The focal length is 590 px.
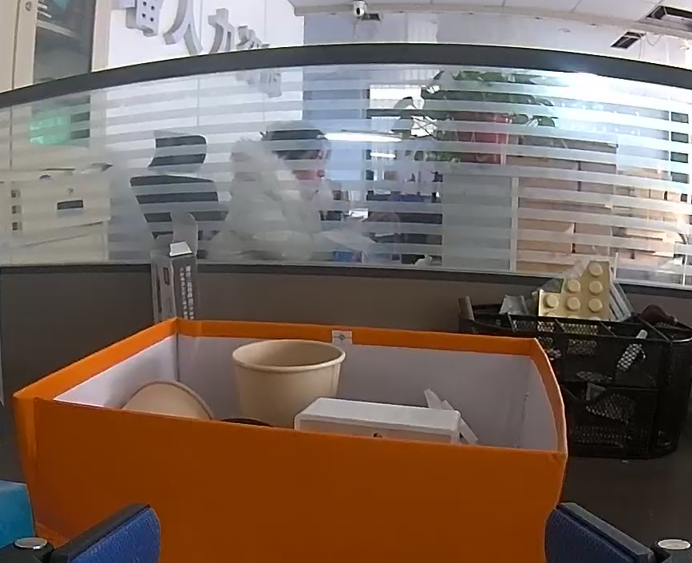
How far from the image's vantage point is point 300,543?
0.24 m

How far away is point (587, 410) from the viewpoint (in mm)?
457

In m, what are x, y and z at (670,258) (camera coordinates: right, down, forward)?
(0.312, -0.031, 0.516)

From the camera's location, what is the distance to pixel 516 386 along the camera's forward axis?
405 mm

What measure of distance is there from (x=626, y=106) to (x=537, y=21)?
4846mm

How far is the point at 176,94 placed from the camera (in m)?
0.58

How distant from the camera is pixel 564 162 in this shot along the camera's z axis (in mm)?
525

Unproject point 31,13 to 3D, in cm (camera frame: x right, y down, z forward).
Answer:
(-70.9, -64.1, 113.3)

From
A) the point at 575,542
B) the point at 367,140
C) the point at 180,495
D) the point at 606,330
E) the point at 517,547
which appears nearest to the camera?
the point at 575,542

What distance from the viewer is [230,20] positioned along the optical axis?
11.112 ft

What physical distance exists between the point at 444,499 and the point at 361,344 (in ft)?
0.69

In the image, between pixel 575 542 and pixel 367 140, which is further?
pixel 367 140

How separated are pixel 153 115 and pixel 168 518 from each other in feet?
1.49

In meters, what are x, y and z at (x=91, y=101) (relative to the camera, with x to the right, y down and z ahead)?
(-0.280, -0.207, 0.602)

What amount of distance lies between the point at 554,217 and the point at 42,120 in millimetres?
566

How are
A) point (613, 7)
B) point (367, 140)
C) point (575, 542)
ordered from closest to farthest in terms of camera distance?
point (575, 542)
point (367, 140)
point (613, 7)

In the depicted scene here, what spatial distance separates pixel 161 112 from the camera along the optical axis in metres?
0.59

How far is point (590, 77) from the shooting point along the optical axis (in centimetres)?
50.9

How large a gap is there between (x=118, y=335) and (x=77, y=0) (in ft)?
3.87

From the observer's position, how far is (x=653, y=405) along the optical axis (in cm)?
43.4

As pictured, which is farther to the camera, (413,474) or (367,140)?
(367,140)

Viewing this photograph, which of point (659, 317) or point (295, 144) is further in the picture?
point (295, 144)

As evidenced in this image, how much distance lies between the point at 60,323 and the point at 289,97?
36.2 centimetres
